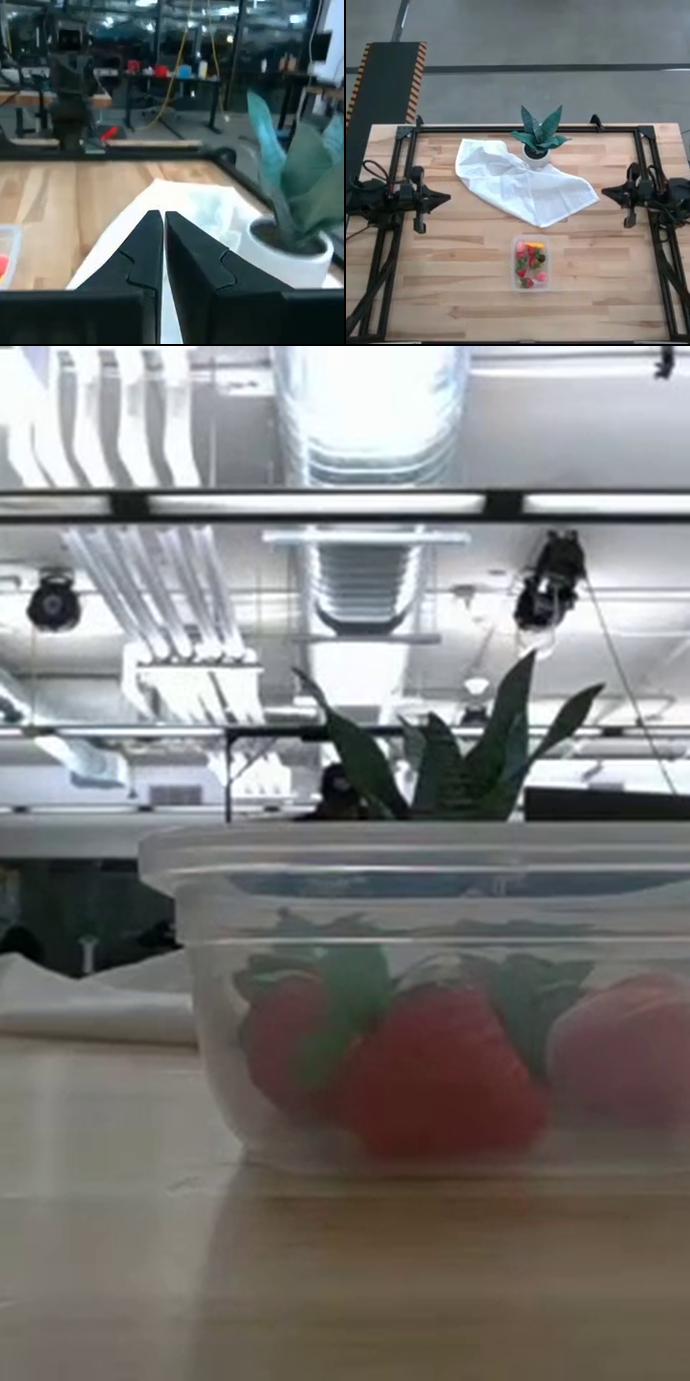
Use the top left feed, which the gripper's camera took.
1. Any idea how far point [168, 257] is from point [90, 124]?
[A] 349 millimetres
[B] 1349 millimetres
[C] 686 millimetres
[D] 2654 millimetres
C
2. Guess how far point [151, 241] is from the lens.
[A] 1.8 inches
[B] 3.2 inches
B
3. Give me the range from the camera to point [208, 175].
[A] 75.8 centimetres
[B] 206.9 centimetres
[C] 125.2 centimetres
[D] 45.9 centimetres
A
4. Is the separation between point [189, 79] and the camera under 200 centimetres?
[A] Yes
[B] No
B
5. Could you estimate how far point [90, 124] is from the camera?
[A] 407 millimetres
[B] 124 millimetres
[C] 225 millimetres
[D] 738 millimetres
D
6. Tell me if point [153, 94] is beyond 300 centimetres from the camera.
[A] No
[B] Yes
B
